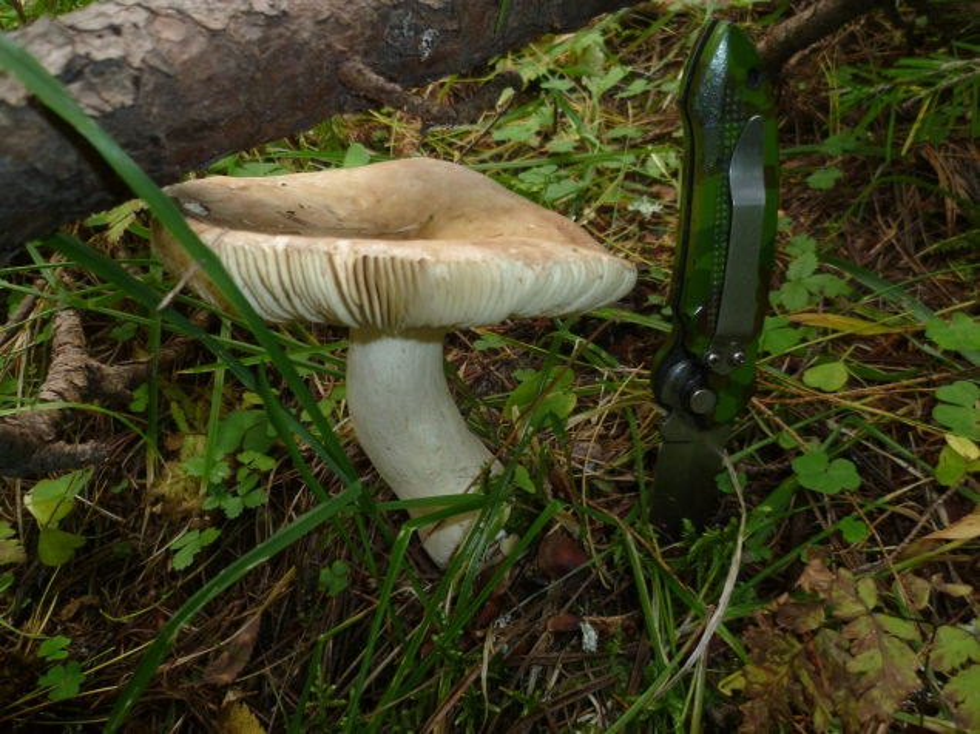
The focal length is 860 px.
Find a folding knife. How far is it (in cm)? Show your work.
Pixel: (715, 270)
Edge pixels: (673, 534), (738, 30)
Size in the image = sqrt((738 - 673)^2 + (534 - 30)^2) = 508 px
Actual size: about 13.6 cm
Distance from the camera = focal length * actual size / size in the image = 860 * 13.6 / 508 = 23.0 cm
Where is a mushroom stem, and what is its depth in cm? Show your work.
Pixel: (412, 426)
Edge pixels: (375, 330), (459, 546)
Size in the image = sqrt((459 - 375)^2 + (546 - 330)^2) = 232 px
Actual size: about 7.0 cm
Distance from the camera = focal length * actual size / size in the image = 860 * 7.0 / 232 = 25.9 cm
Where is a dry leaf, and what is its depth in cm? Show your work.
Pixel: (846, 324)
Edge pixels: (787, 316), (920, 327)
Size in the image = sqrt((920 - 787)^2 + (327 - 316)^2) = 133 px
Actual size: about 4.7 cm
Distance from the camera = focal length * actual size / size in the image = 860 * 4.7 / 133 = 30.4 cm
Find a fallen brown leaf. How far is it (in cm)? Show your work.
Pixel: (232, 656)
Edge pixels: (210, 685), (261, 616)
Size in the image = sqrt((261 - 210)^2 + (685 - 616)^2) = 86 px
Actual size: about 2.7 cm
Distance from the camera = focal length * actual size / size in the image = 860 * 2.7 / 86 = 27.0 cm
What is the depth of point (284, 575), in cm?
28.5
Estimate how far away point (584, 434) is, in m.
0.30
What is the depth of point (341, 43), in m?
0.21
